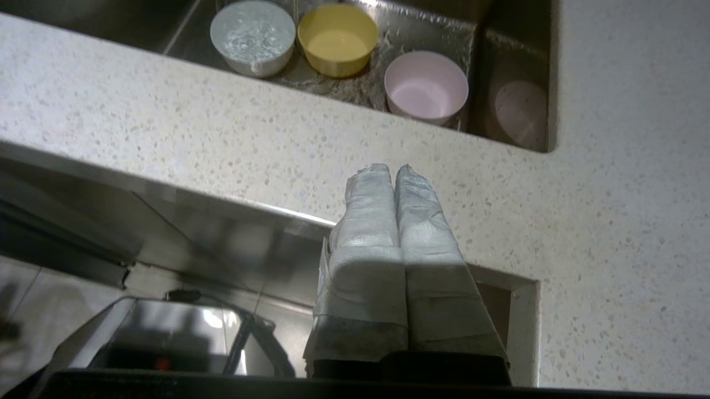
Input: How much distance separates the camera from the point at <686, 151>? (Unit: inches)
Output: 11.3 inches.
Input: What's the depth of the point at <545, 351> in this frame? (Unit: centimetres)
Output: 21.7 centimetres.
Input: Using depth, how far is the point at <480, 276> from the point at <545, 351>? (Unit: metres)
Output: 0.059 metres.
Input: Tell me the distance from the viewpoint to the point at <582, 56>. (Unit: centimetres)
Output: 32.1 centimetres.
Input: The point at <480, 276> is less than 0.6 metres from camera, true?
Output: Yes.
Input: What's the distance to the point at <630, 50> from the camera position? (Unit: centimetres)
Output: 32.9 centimetres.
